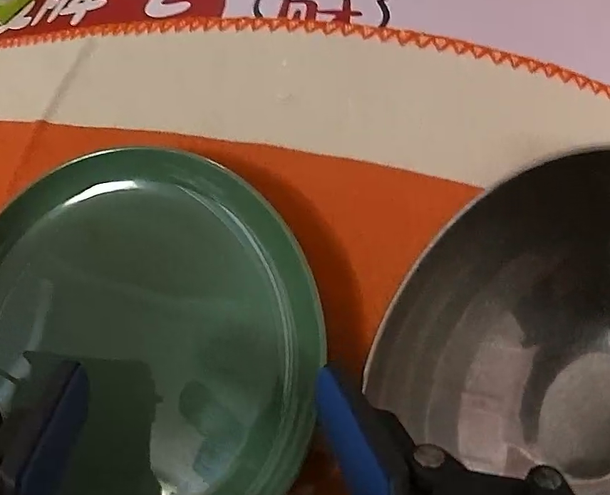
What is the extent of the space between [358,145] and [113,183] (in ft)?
0.347

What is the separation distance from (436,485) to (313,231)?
4.40 inches

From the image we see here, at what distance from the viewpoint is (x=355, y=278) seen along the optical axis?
161 mm

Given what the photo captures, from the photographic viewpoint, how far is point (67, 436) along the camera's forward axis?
82 millimetres

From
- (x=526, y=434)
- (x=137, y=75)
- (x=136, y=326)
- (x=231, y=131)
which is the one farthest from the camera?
(x=137, y=75)

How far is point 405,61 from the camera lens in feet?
0.628

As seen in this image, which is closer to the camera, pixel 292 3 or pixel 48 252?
pixel 48 252

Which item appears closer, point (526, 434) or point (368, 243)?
point (526, 434)

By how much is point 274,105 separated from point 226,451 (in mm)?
147

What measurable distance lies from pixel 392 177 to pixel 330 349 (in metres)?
0.072

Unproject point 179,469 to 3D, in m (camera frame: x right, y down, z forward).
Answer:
(-0.041, 0.080, 0.137)

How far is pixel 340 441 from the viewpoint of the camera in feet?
0.314

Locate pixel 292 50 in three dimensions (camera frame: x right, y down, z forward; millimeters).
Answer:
(-2, -97, 201)

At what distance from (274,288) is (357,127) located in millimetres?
80

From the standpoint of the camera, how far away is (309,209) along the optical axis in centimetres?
17.2

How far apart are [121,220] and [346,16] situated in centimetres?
15.6

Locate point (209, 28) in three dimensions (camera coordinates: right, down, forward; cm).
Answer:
(-4.8, -12.2, 21.5)

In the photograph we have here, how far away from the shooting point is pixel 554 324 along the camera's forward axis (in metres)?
0.135

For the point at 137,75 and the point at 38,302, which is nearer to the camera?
the point at 38,302

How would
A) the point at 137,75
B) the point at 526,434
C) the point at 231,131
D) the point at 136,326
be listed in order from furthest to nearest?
the point at 137,75, the point at 231,131, the point at 136,326, the point at 526,434

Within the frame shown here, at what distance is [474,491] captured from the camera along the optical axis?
7.0 cm

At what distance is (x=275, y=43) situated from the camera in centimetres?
20.4

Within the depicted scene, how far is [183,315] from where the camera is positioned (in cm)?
15.6
